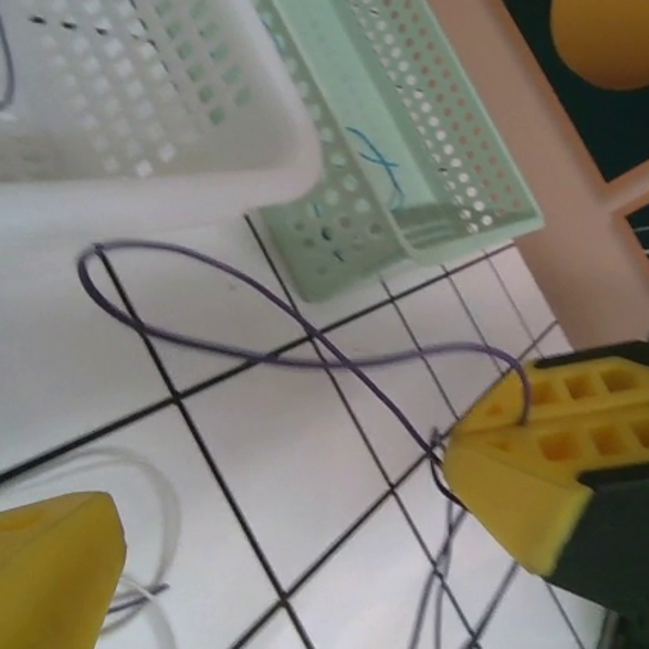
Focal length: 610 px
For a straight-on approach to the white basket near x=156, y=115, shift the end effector 111mm left and 29mm up.
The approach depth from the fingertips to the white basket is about 197mm.
